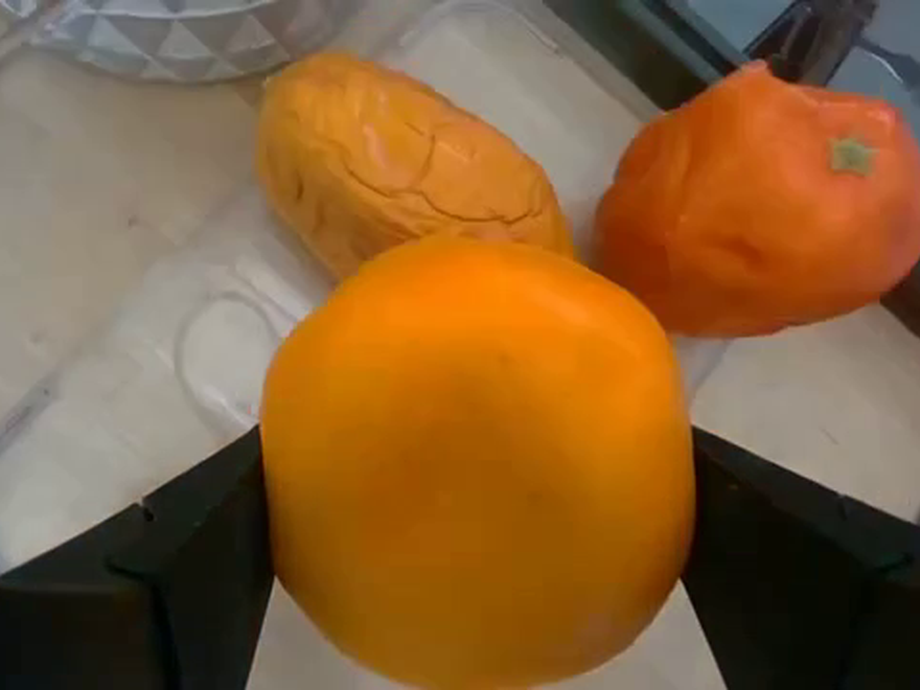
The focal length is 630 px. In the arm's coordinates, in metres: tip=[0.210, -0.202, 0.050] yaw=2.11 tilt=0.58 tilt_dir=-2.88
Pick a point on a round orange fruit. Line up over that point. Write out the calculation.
Round orange fruit: at (480, 449)
Where the gripper would land: (477, 447)
Gap right in the image ≈ -0.006 m
Gap up in the image ≈ -0.001 m
Image right, in the arm's axes = (cos(yaw), sin(yaw)) = (cos(2.11), sin(2.11)) = (-0.513, 0.858)
Image up, in the arm's axes = (-sin(yaw), cos(yaw)) = (-0.858, -0.513)
Move = gap right × image right + gap up × image up = -0.006 × (-0.513, 0.858) + (-0.001) × (-0.858, -0.513) = (0.004, -0.005) m
Target = tip + move = (0.210, -0.202) + (0.004, -0.005) = (0.214, -0.207) m
Distance to move = √(0.004² + (-0.005)²) = 0.006 m
Lined up already (within 0.02 m)? 0.006 < 0.02, so yes
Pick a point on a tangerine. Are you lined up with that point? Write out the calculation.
Tangerine: at (771, 192)
Where the gripper would land: (477, 447)
Gap right in the image ≈ 0.065 m
Gap up in the image ≈ 0.053 m
Image right, in the arm's axes = (cos(yaw), sin(yaw)) = (cos(2.11), sin(2.11)) = (-0.513, 0.858)
Image up, in the arm's axes = (-sin(yaw), cos(yaw)) = (-0.858, -0.513)
Move = gap right × image right + gap up × image up = 0.065 × (-0.513, 0.858) + 0.053 × (-0.858, -0.513) = (-0.079, 0.029) m
Target = tip + move = (0.210, -0.202) + (-0.079, 0.029) = (0.131, -0.173) m
Distance to move = √((-0.079)² + 0.029²) = 0.084 m
Lined up (within 0.02 m)? 0.084 ≥ 0.02, so no
